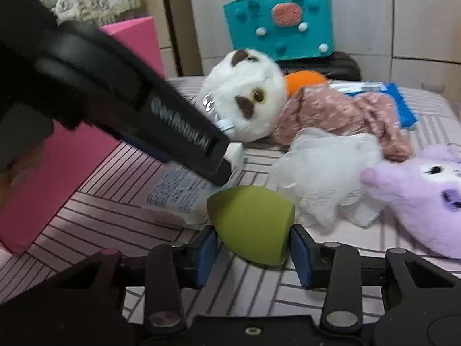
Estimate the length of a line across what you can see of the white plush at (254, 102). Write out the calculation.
True span ≈ 6.9 cm
Opposite edges: (218, 64), (275, 124)
Apparent span = √((275 − 218)² + (124 − 64)²) = 83 px
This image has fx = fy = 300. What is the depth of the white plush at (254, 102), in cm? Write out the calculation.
Distance from the camera = focal length × true span / apparent span = 300 × 6.9 / 83 = 24.9 cm
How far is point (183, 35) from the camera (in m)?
1.14
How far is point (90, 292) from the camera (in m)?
0.06
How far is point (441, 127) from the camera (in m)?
0.27
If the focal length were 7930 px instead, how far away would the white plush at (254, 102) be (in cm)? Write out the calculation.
Distance from the camera = focal length × true span / apparent span = 7930 × 6.9 / 83 = 659.2 cm
